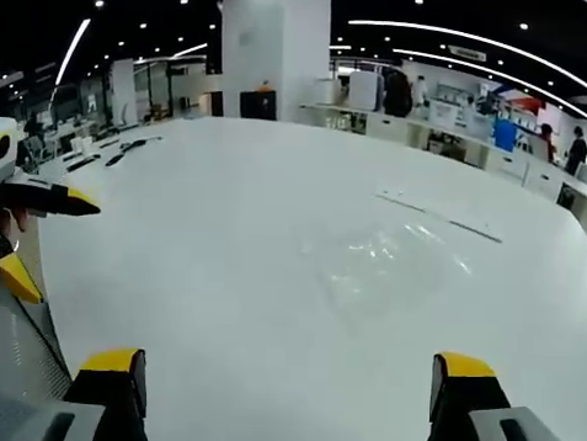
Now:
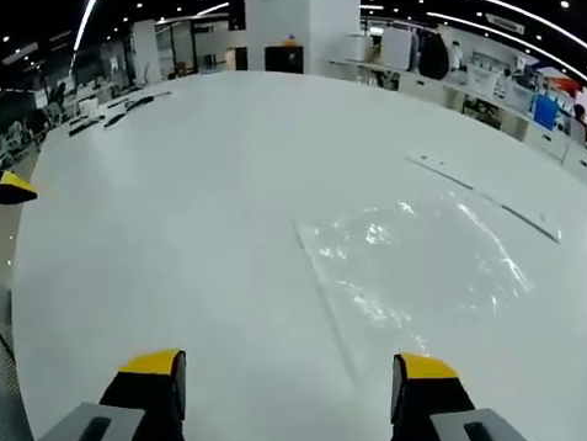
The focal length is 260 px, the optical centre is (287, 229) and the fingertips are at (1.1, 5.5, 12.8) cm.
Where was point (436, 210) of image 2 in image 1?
[403, 232]
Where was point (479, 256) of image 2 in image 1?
[446, 269]
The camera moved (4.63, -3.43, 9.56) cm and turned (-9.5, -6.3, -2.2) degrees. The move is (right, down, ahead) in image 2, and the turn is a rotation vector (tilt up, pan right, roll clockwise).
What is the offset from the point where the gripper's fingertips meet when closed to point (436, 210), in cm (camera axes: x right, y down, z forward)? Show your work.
In image 1: (403, 232)
Lens distortion: too large to triangulate
Estimated depth: about 28.5 cm
Right of the camera: about 18.6 cm
Down from the camera: about -2.4 cm
Offset = (right, down, depth) - fingertips = (18.6, -2.4, 28.5) - (1.1, 5.5, 12.8) = (17.5, -7.9, 15.7) cm
Would closing now pinch that exact spot? no
